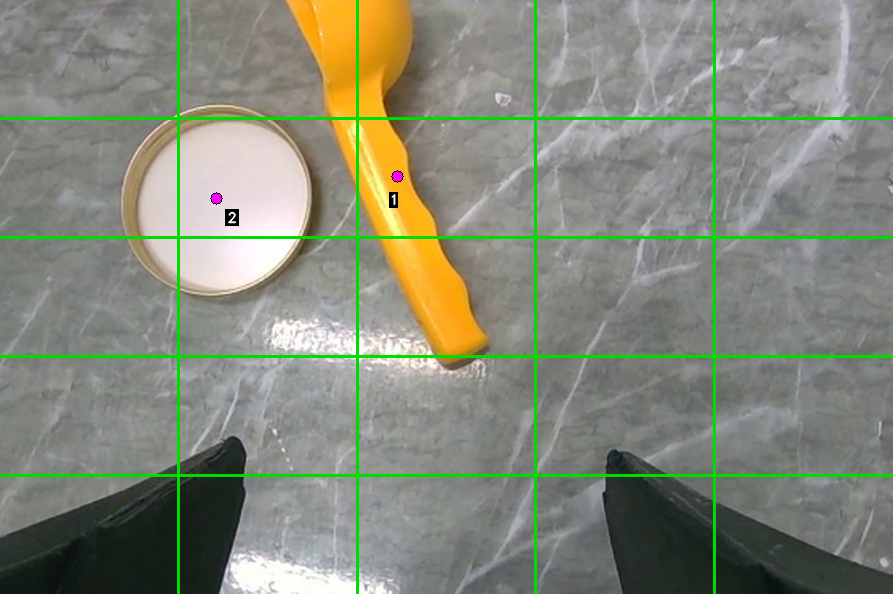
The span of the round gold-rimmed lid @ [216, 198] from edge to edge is 87 millimetres.
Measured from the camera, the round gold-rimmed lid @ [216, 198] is 281 millimetres away.
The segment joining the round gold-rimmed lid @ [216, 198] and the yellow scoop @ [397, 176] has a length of 91 millimetres.
